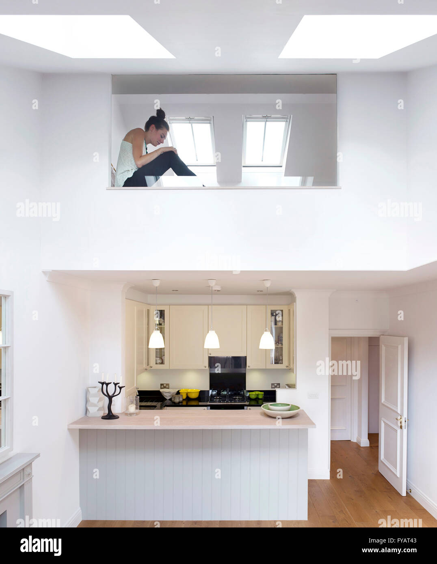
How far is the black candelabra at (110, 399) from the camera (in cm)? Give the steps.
Edges: (111, 382), (111, 419)
Physical size ≈ 37.4 cm
Size in the image = 419 - 382 = 37 px
Focal length ≈ 400 px
Depth = focal length × physical size / size in the image = 400 × 37.4 / 37 = 404.3 cm
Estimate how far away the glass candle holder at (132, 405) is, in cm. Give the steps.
Edges: (132, 395), (132, 415)
Physical size ≈ 21.3 cm
Size in the image = 415 - 395 = 20 px
Depth = focal length × physical size / size in the image = 400 × 21.3 / 20 = 426.0 cm
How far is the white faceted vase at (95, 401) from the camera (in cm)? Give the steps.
Edges: (95, 386), (95, 416)
Physical size ≈ 30.6 cm
Size in the image = 416 - 386 = 30 px
Depth = focal length × physical size / size in the image = 400 × 30.6 / 30 = 408.0 cm
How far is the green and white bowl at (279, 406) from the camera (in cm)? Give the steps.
Edges: (268, 406), (291, 406)
Physical size ≈ 23.8 cm
Size in the image = 291 - 268 = 23 px
Depth = focal length × physical size / size in the image = 400 × 23.8 / 23 = 413.9 cm
